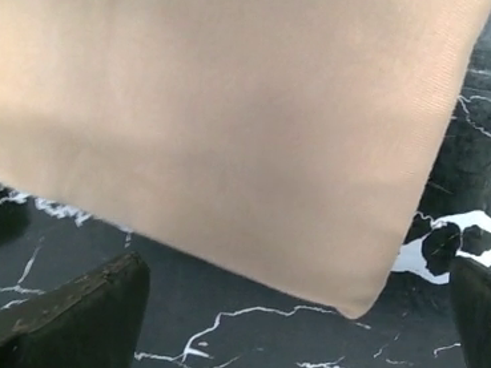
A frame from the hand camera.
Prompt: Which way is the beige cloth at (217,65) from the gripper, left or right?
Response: left

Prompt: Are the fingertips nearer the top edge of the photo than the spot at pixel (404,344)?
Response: yes

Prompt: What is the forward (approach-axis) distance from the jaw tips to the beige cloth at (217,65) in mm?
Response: roughly 34 millimetres

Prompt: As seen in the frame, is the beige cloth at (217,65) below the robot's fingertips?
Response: no

